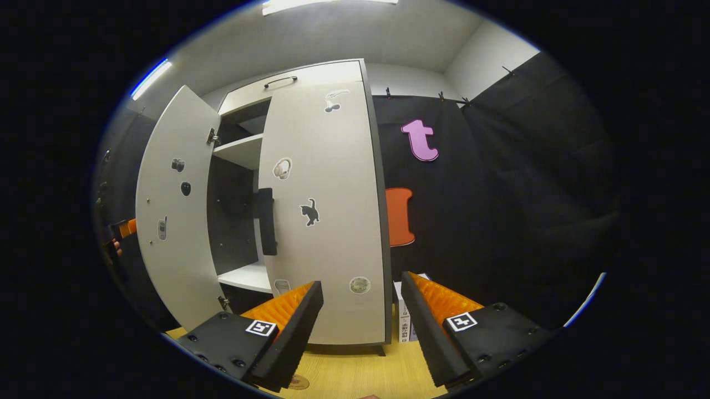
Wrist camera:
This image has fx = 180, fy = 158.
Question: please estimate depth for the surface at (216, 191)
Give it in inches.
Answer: 18.2

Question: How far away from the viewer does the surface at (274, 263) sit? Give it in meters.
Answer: 0.357

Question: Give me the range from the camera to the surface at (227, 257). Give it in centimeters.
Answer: 48.5

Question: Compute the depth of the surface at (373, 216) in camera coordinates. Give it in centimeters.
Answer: 35.0

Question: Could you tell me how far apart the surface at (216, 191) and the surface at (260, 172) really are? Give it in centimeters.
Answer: 26.1

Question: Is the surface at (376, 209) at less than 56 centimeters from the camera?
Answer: yes

